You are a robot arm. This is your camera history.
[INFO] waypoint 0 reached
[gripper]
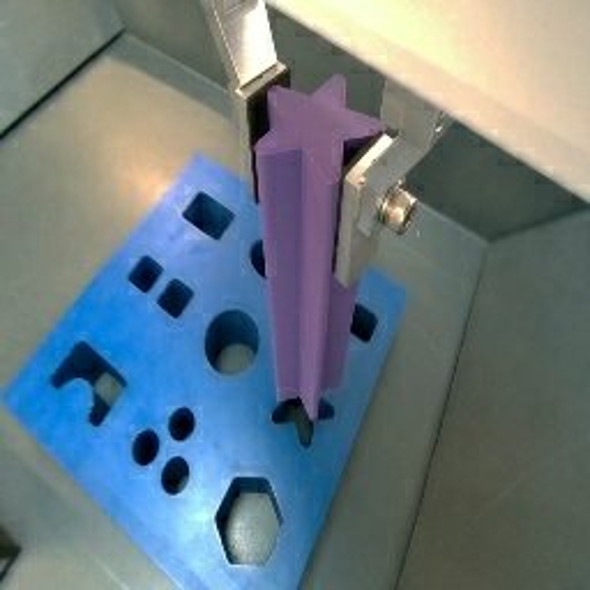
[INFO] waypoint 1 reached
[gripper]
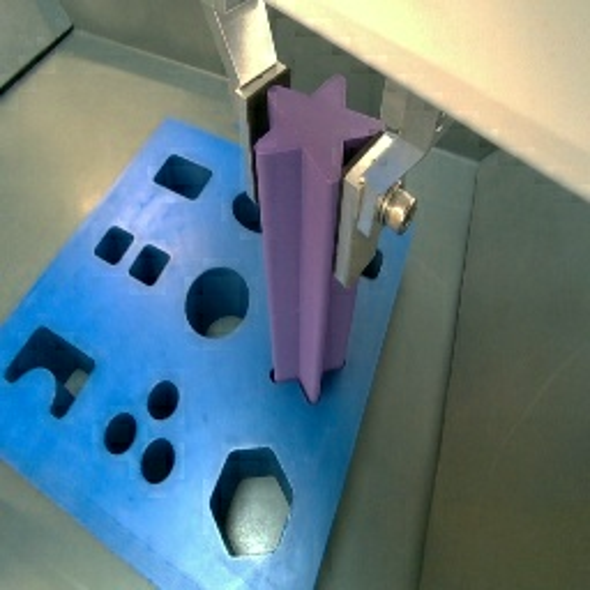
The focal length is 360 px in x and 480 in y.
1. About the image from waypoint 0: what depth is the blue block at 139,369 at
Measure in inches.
10.7 inches
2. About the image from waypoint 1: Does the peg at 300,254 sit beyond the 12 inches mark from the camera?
no
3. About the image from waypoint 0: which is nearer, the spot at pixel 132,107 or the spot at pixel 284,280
the spot at pixel 284,280
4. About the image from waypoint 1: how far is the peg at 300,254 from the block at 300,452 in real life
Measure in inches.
3.8 inches
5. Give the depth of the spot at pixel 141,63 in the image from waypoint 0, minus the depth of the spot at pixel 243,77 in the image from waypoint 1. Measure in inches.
14.3 inches
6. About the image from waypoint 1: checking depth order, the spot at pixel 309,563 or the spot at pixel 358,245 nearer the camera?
the spot at pixel 358,245
